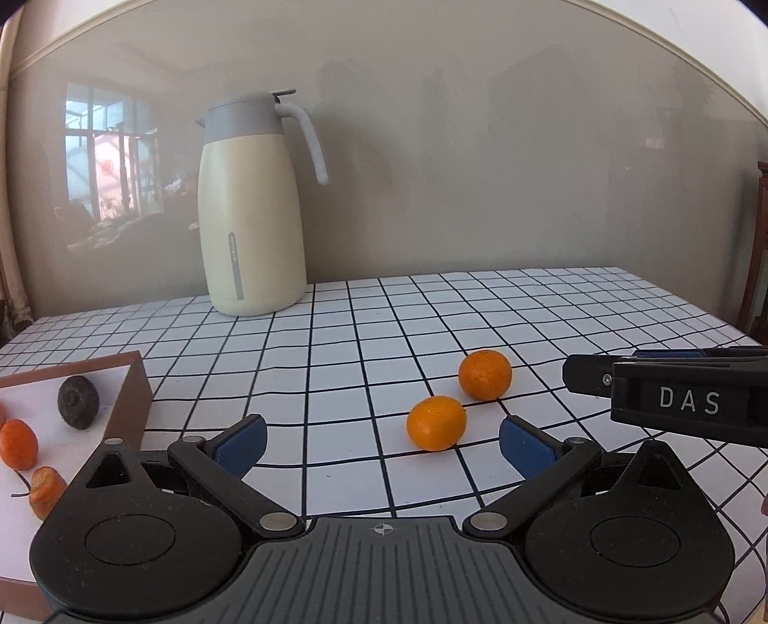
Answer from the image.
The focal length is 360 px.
With respect to the small orange fruit at pixel x=436, y=423, does the cream thermos jug appear down or up in the frame?
Answer:
Up
What 3D move in camera directions (left/right, up/down, forward/back) takes the shallow brown-rimmed box at pixel x=126, y=412 to the position of the cream thermos jug at pixel x=249, y=217?
Answer:
0.9 in to the right, 7.2 in up, 6.9 in forward
If the dark wrinkled fruit at pixel x=78, y=397 had to go to where the cream thermos jug at pixel x=249, y=217 is, what would the move be in the camera's left/right, up/down and forward/back directions?
Answer:
3.7 in to the right, 7.1 in up, 6.5 in forward
The small orange fruit at pixel x=436, y=423 is where the cream thermos jug needs to go. Does it have to move closer to the camera or farther from the camera?
Answer:
Closer
